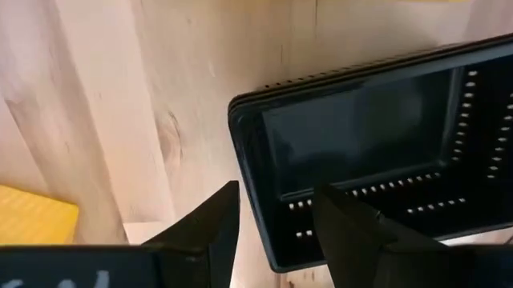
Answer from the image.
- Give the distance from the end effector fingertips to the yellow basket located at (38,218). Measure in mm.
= 185
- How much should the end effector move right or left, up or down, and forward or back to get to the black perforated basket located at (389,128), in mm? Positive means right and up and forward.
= 87, 1, 86
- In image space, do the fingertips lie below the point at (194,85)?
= yes
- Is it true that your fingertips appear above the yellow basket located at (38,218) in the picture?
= yes
